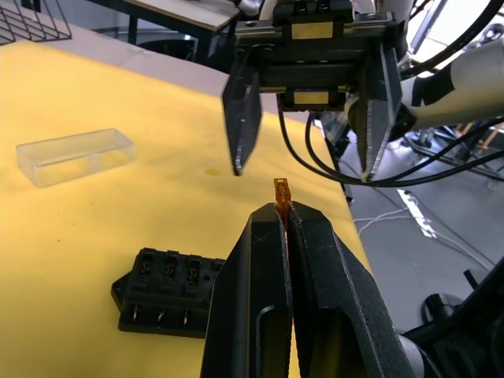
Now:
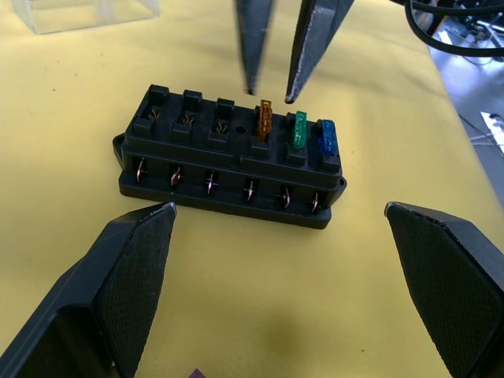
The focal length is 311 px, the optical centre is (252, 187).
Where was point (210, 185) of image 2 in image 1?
[186, 320]
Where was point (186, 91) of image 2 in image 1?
[168, 251]
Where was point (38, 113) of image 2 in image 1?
[48, 264]
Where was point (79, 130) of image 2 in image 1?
[82, 276]
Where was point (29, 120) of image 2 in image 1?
[42, 270]
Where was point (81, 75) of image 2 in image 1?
[77, 223]
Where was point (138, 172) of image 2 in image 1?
[135, 314]
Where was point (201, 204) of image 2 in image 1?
[179, 333]
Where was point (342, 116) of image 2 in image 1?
hidden
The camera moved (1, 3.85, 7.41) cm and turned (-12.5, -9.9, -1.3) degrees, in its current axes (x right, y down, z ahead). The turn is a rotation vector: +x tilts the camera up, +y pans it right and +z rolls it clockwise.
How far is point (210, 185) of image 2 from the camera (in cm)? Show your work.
In image 1: (186, 320)
Lens distortion: small
With the camera's turn undone = (186, 320) rotated by (12.5, 9.9, 1.3) degrees = (241, 243)
Shift in y = 243 − 185 = 58 px
Pixels from centre = 243 − 187 = 56 px
Depth = (focal length × move down − pixels from centre × move ahead) ÷ shift = (311 × 3.85 − 56 × 7.41) ÷ 58 = (1197.35 − 414.96) ÷ 58 = 782.39 ÷ 58 = 13.5 cm
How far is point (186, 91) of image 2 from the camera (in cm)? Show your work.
In image 1: (168, 251)
Lens distortion: small
With the camera's turn undone = (168, 251) rotated by (12.5, 9.9, 1.3) degrees = (224, 180)
Shift in y = 180 − 91 = 89 px
Pixels from centre = 180 − 187 = -7 px
Depth = (focal length × move down − pixels from centre × move ahead) ÷ shift = (311 × 3.85 − (-7) × 7.41) ÷ 89 = (1197.35 − (-51.87)) ÷ 89 = 1249.22 ÷ 89 = 14.0 cm
